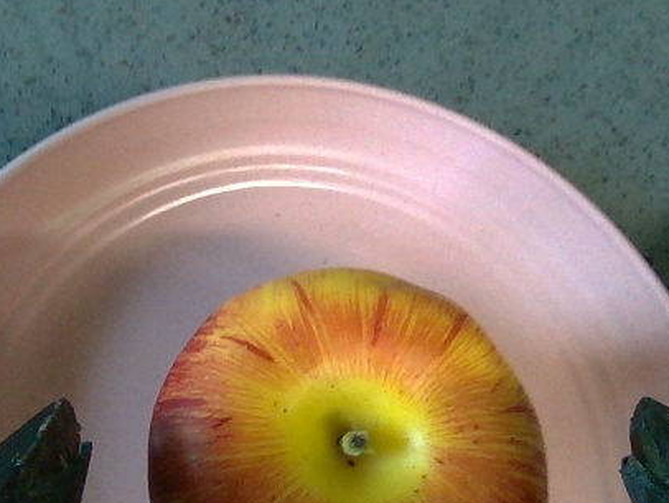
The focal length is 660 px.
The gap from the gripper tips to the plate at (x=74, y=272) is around 0.09 metres.
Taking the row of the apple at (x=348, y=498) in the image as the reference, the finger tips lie above it.
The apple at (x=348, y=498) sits 0.09 metres from the camera.
